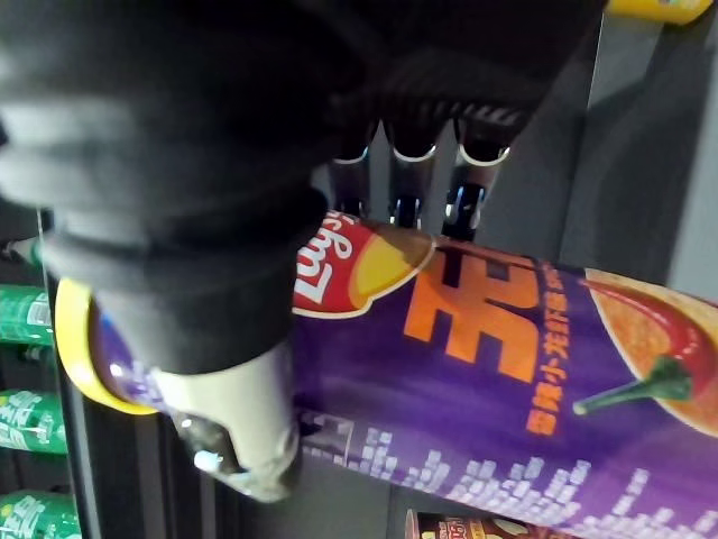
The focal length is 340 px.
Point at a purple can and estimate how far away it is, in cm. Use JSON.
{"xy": [504, 371], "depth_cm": 9.2}
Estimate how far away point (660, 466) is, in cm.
8.6
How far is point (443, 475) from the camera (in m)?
0.095
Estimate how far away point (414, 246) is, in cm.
10.8
